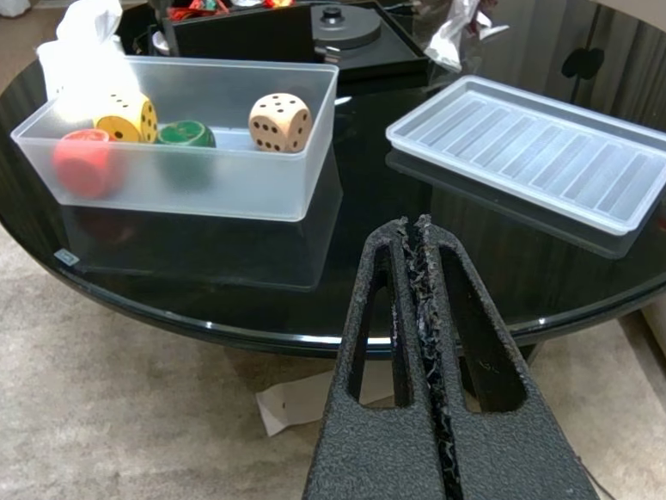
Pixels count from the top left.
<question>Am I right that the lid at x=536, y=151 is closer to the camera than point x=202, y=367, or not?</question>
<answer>Yes</answer>
